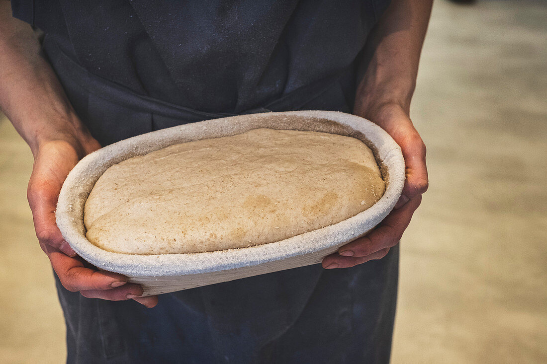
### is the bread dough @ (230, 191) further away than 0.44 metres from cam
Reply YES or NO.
YES.

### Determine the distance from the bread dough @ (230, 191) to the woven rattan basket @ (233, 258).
About 0.080 metres.

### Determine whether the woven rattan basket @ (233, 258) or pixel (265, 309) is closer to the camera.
The woven rattan basket @ (233, 258).

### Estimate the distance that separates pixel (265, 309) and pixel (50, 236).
About 0.226 metres.

